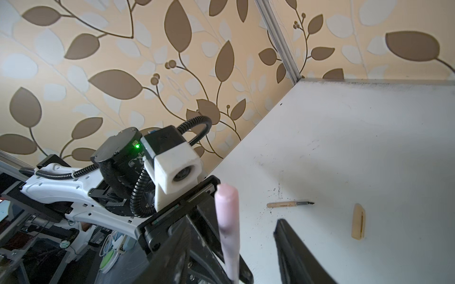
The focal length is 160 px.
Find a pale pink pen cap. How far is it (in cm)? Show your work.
Position in the image: (233, 255)
Edges: (219, 233), (239, 233)
Size in pixels = 239 - 219 = 20 px
Actual size ≈ 1.3 cm
Depth = focal length × actual size / size in pixels = 160 × 1.3 / 20 = 10.4 cm
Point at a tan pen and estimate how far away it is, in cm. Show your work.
Position in the image: (291, 203)
Edges: (266, 205), (313, 202)
Size in pixels = √((313 - 266)² + (205 - 202)²) = 47 px
Actual size ≈ 11.9 cm
Depth = focal length × actual size / size in pixels = 160 × 11.9 / 47 = 40.5 cm
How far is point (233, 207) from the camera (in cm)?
8.1
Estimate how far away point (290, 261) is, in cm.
6.5
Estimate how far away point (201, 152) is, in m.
0.764
